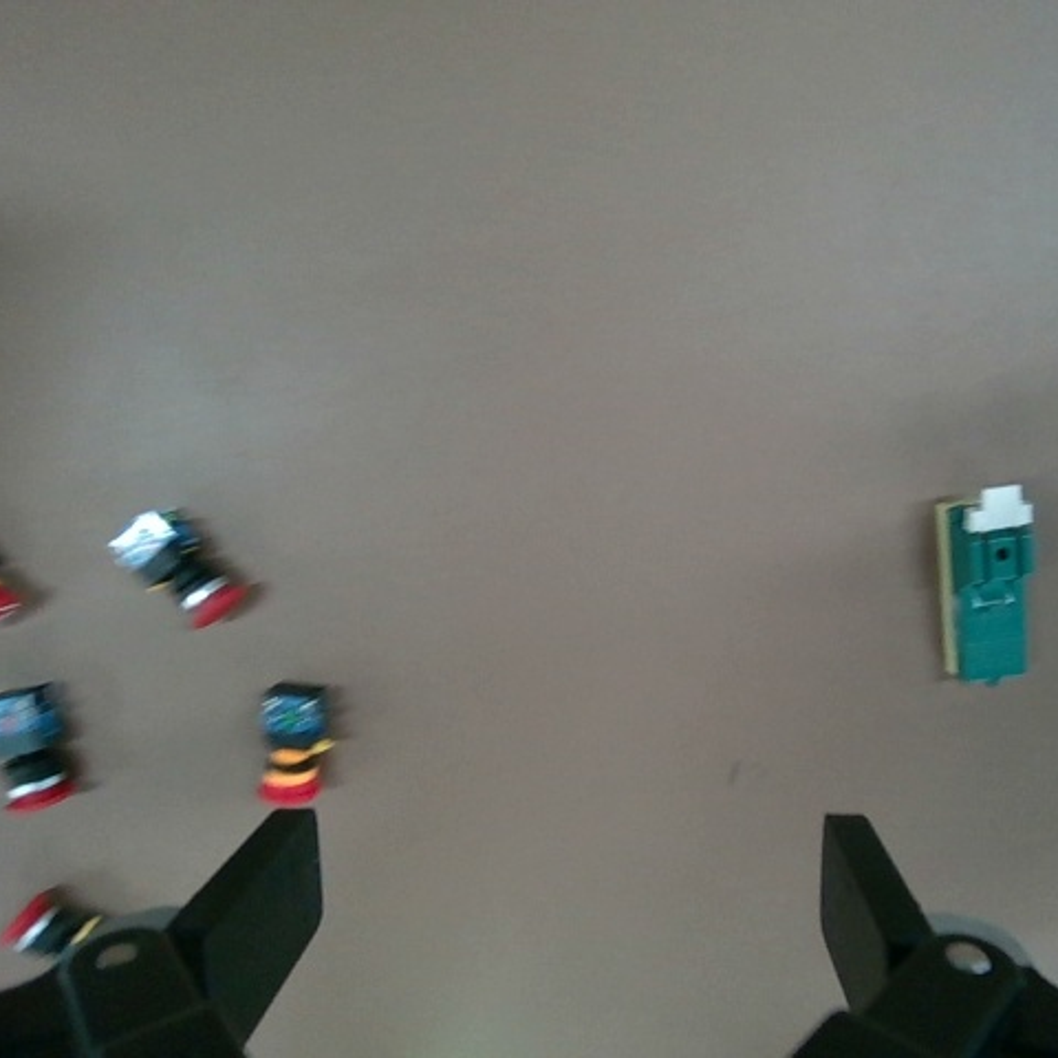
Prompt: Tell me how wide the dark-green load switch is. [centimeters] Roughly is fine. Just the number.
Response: 5

